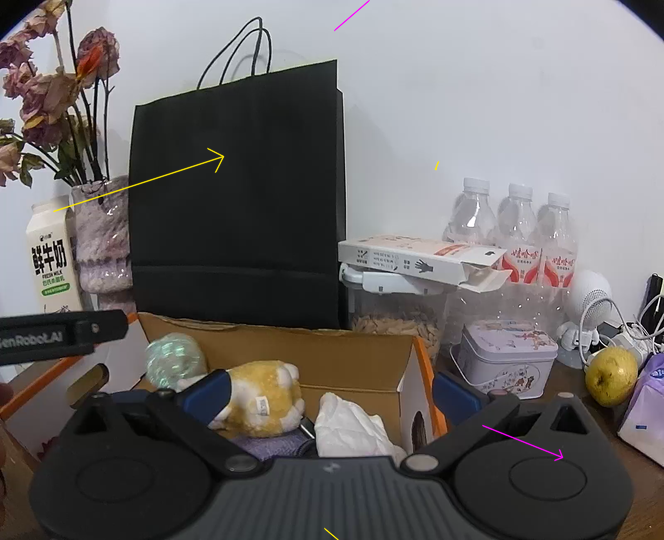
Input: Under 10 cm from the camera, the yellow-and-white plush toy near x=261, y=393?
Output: No
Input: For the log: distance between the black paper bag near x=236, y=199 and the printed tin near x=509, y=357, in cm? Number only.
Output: 30.6
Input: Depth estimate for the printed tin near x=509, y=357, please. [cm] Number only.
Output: 26.5
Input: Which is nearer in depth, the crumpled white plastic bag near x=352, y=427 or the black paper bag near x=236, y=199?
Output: crumpled white plastic bag
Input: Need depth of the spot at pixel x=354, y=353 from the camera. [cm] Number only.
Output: 29.4
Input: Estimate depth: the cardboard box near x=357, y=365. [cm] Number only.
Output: 29.9
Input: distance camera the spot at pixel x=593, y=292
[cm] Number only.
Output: 29.5
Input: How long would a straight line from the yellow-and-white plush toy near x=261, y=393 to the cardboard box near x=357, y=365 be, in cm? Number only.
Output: 13.6
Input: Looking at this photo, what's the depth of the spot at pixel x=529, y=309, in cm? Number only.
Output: 33.0
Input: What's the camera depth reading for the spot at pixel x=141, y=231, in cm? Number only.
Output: 29.7
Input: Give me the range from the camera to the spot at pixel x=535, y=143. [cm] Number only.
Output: 30.3
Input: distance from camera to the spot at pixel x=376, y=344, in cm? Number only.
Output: 28.8
